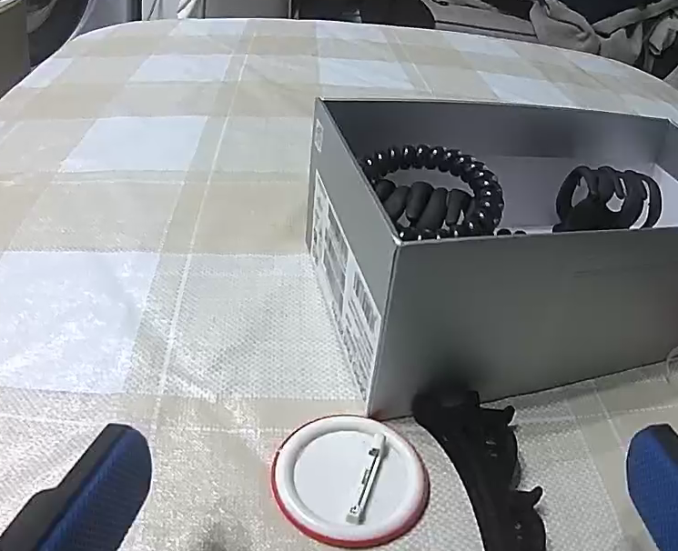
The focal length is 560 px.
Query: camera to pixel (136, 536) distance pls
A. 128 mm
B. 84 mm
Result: A.
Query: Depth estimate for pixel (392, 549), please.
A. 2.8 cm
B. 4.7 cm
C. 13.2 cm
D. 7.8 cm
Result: C.
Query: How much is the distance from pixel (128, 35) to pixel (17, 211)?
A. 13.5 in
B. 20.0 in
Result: A.
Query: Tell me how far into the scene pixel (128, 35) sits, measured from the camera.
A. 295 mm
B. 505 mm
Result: B.
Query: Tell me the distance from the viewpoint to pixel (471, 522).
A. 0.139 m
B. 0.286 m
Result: A.
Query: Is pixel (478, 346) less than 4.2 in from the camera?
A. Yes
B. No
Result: B.
